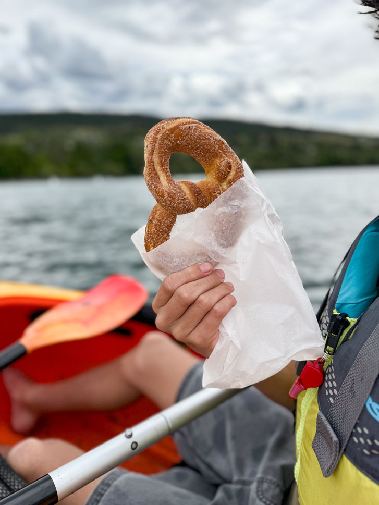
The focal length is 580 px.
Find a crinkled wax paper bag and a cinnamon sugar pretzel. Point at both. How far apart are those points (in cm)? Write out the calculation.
Crinkled wax paper bag: at (254, 279), depth: about 71.3 cm
Cinnamon sugar pretzel: at (184, 190), depth: about 70.1 cm
Offset across the image: about 13.9 cm
Depth offset = 71.3 - 70.1 = 1.2 cm
Straight-line distance = sqrt(offset across the image^2 + depth offset^2) = sqrt(13.9^2 + 1.2^2) = 14.0 cm
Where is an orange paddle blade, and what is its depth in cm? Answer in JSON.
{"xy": [87, 313], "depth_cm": 130.4}
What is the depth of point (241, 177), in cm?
70.9
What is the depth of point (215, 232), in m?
0.705
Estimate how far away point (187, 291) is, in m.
0.704
